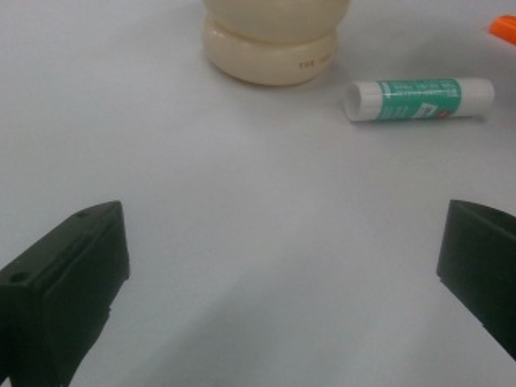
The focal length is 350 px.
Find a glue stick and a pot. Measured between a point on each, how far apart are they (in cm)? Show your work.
Glue stick: pixel (418, 99), depth ~ 22.1 cm
Pot: pixel (276, 36), depth ~ 22.0 cm
Offset across the image ~ 9.8 cm
Depth offset = 22.1 - 22.0 = 0.1 cm
Distance = sqrt(offset across the image**2 + depth offset**2) = sqrt(9.8**2 + 0.1**2) = 9.8 cm
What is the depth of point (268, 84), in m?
0.244
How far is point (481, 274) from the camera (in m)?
0.079
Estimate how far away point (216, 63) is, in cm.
25.2
